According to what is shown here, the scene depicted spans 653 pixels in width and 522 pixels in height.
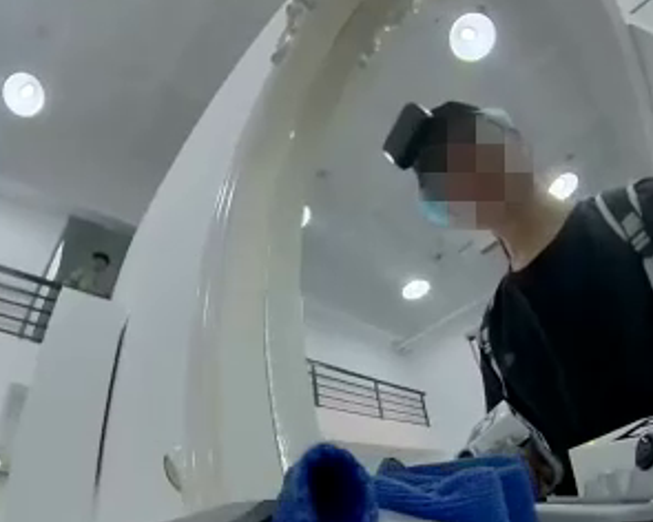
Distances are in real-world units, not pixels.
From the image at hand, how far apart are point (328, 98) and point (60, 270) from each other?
444.8cm

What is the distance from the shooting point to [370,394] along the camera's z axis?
17.643 feet

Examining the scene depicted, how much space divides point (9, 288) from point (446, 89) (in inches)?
220.33

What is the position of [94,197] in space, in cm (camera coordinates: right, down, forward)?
(-312.2, -98.6, 404.5)

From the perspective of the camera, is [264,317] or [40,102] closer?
[264,317]

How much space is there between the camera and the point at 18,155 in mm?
3417

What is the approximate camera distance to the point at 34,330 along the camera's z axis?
287.5 centimetres

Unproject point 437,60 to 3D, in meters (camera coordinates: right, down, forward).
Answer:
(1.322, -2.423, 3.833)

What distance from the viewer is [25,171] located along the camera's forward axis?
356.6 cm

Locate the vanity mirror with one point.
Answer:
(255, 266)

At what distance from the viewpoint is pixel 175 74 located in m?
3.447

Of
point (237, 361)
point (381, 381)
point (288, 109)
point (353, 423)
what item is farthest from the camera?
point (381, 381)

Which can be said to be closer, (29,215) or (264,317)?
(264,317)

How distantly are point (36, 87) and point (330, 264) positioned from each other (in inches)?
184.54

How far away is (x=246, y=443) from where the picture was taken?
141mm

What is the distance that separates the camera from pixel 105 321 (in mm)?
1005

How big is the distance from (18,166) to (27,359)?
2699 millimetres

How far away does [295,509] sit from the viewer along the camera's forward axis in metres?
0.074
